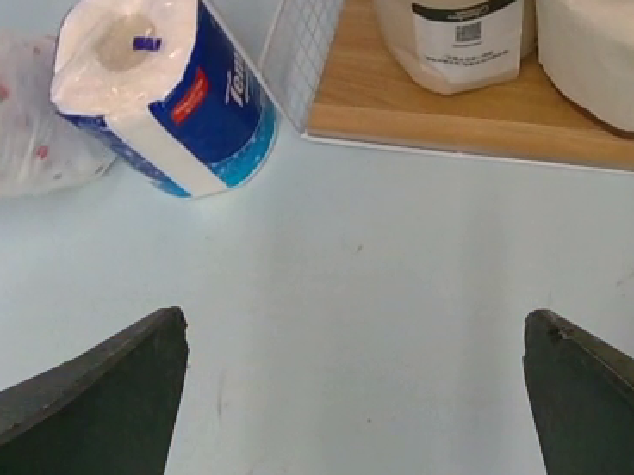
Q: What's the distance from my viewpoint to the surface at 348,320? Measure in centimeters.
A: 41.1 cm
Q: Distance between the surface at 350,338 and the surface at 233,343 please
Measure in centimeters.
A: 7.8 cm
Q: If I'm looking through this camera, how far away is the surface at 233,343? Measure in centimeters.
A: 43.2 cm
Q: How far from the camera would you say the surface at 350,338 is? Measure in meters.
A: 0.407 m
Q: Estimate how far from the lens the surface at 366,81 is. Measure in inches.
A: 17.7 in
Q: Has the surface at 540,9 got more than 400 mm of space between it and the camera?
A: no
